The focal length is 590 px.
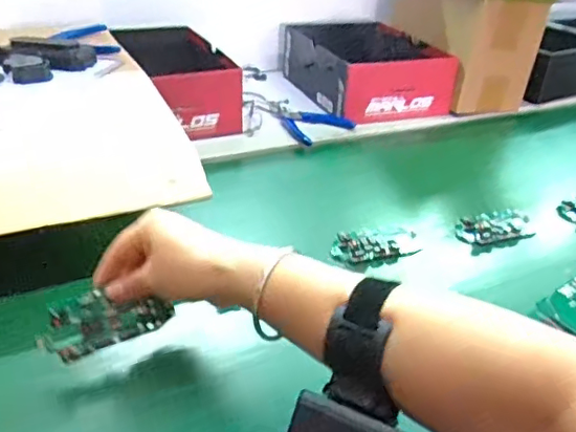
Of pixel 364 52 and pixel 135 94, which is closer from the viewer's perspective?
pixel 135 94

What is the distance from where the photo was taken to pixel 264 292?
359 millimetres

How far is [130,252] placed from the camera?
0.425 meters

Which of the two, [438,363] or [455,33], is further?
[455,33]

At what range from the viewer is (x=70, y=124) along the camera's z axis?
0.596 m

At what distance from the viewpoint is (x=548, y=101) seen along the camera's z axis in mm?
903

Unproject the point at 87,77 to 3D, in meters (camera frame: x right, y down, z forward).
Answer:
(-0.226, -0.156, 0.659)

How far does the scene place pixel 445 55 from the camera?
0.857m

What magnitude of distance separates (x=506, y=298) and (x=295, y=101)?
475 millimetres

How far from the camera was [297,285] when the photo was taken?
0.352 meters

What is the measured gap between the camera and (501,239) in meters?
0.619

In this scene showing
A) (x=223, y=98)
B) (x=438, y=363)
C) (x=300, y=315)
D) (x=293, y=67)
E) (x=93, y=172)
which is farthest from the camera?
(x=293, y=67)

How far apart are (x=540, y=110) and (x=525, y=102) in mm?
30

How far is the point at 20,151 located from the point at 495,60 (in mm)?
648

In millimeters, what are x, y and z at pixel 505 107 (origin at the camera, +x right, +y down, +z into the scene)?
(338, -169, 911)

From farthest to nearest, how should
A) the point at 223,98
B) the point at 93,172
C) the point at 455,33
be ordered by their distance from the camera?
1. the point at 455,33
2. the point at 223,98
3. the point at 93,172

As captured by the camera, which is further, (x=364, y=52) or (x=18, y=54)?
(x=364, y=52)

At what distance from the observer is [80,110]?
609mm

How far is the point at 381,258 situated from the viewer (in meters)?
0.585

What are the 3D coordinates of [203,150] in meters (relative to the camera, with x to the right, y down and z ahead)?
(-0.111, -0.086, 0.771)

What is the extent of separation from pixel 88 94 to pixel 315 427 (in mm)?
451

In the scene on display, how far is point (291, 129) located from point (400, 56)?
0.218 m

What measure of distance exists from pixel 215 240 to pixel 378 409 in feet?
0.498
